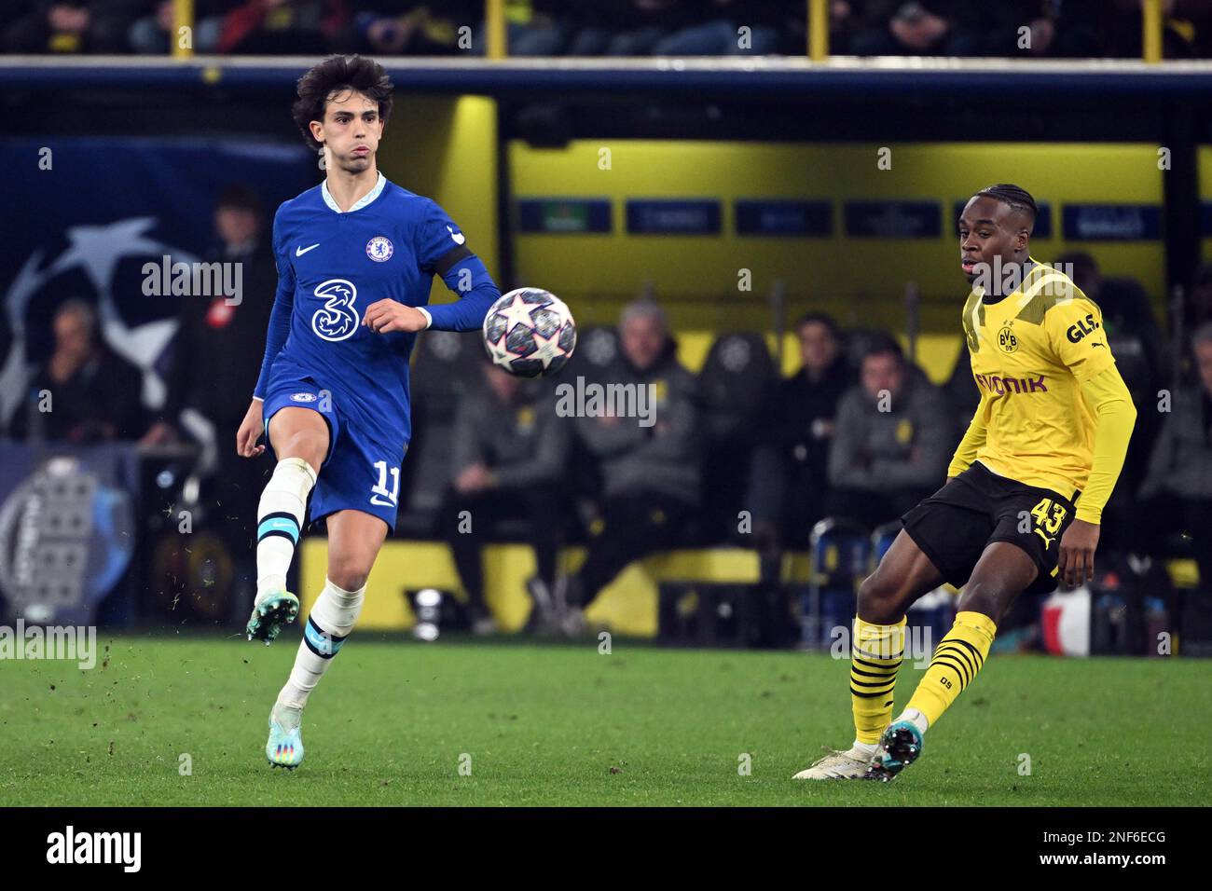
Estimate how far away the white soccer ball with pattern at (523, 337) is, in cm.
659.8
